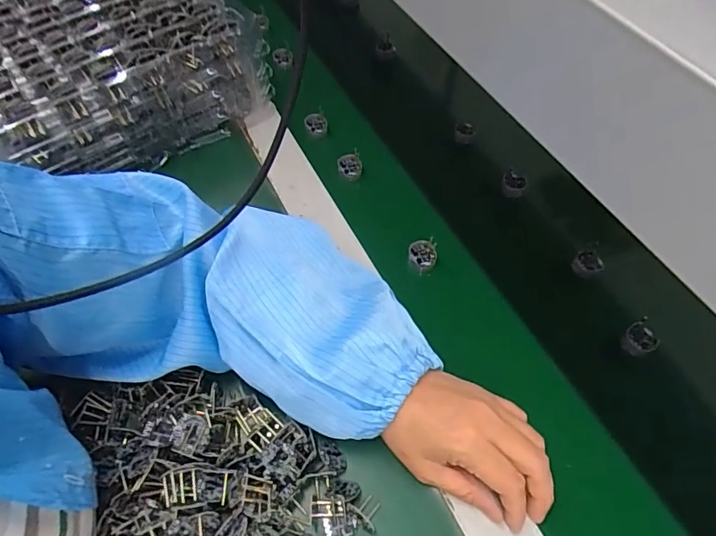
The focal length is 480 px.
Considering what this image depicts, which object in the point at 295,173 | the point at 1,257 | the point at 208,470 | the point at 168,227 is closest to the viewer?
the point at 1,257

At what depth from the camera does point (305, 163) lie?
546 mm

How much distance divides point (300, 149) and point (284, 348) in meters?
0.291

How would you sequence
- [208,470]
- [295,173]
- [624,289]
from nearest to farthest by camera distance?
[208,470], [624,289], [295,173]

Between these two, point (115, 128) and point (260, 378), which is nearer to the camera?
point (260, 378)

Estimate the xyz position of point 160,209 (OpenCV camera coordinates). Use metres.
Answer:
(-0.160, -0.048, 0.392)

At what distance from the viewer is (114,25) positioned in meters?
0.519

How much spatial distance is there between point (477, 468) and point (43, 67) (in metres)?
0.541

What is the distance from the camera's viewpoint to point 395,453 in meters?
0.346

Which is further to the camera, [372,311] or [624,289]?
[624,289]

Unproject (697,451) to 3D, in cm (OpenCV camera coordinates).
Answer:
(34.3, 18.5, 48.9)

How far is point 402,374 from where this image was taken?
0.346 metres

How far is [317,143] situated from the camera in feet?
1.858

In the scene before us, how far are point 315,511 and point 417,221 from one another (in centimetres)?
27.4

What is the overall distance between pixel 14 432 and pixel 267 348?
149 millimetres

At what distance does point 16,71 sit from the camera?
491 millimetres

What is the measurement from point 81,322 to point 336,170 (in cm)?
31.4

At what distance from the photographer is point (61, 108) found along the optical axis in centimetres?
46.1

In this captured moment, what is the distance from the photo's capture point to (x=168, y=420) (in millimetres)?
359

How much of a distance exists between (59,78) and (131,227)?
0.230 meters

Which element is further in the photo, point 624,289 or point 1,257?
point 624,289

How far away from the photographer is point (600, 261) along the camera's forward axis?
462 mm

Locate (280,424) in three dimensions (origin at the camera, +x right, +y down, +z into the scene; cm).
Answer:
(-5.8, 11.7, 36.3)
